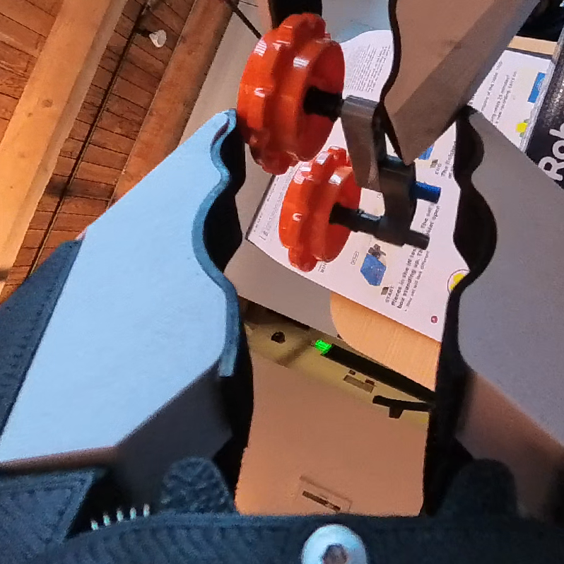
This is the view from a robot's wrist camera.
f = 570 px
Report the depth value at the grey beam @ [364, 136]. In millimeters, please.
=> Approximately 133 mm
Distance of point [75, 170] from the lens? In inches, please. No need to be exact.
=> Approximately 160 in
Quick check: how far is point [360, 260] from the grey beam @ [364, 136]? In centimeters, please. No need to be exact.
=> Approximately 43 cm
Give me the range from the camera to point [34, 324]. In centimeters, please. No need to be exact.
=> Approximately 9 cm
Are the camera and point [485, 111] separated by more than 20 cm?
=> Yes
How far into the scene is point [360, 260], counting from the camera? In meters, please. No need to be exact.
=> Approximately 0.56 m
